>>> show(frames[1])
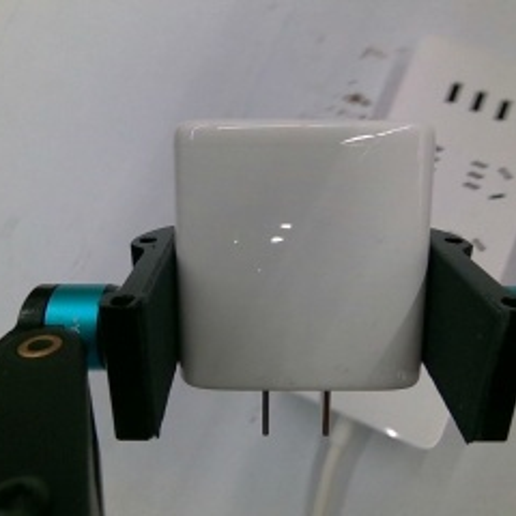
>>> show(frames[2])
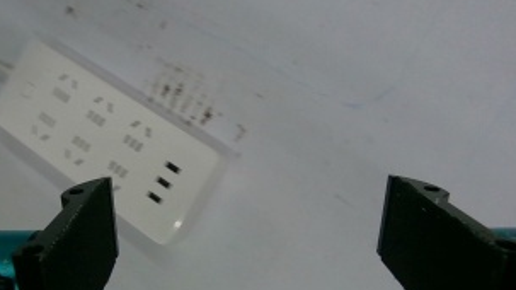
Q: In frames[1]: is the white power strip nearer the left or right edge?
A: Right
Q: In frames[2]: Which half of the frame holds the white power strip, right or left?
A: Left
